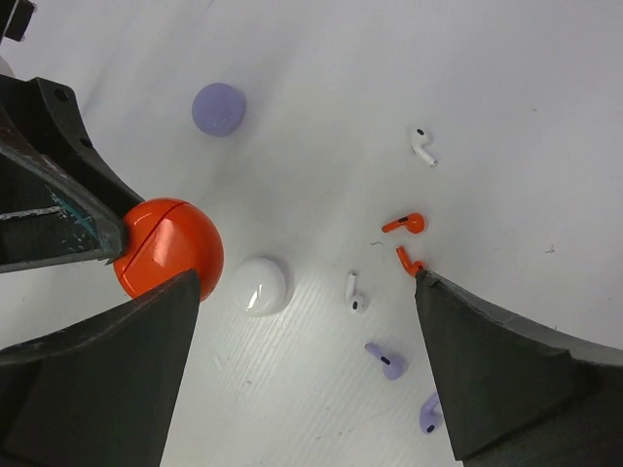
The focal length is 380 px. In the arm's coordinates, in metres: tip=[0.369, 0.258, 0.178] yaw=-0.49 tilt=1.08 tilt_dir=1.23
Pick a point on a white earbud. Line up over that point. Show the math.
White earbud: pixel (419, 136)
Spot straight below the gripper: (363, 288)
Gap right in the image ≈ 0.048 m
Gap up in the image ≈ 0.116 m
Image right, in the arm's axes = (cos(yaw), sin(yaw)) = (cos(-0.49), sin(-0.49)) = (0.882, -0.471)
Image up, in the arm's axes = (-sin(yaw), cos(yaw)) = (0.471, 0.882)
Move = gap right * image right + gap up * image up = 0.048 * (0.882, -0.471) + 0.116 * (0.471, 0.882) = (0.097, 0.080) m
New position = tip + move = (0.369, 0.258) + (0.097, 0.080) = (0.466, 0.338) m
Length of the move = sqrt(0.097^2 + 0.080^2) = 0.126 m
Lined up to begin with (within 0.02 m)? 0.126 >= 0.02, so no
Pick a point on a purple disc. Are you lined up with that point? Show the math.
Purple disc: pixel (219, 106)
Spot straight below the gripper: (363, 288)
Gap right in the image ≈ -0.125 m
Gap up in the image ≈ 0.164 m
Image right, in the arm's axes = (cos(yaw), sin(yaw)) = (cos(-0.49), sin(-0.49)) = (0.882, -0.471)
Image up, in the arm's axes = (-sin(yaw), cos(yaw)) = (0.471, 0.882)
Move = gap right * image right + gap up * image up = -0.125 * (0.882, -0.471) + 0.164 * (0.471, 0.882) = (-0.033, 0.204) m
New position = tip + move = (0.369, 0.258) + (-0.033, 0.204) = (0.336, 0.462) m
Length of the move = sqrt((-0.033)^2 + 0.204^2) = 0.207 m
Lined up (within 0.02 m)? 0.207 >= 0.02, so no
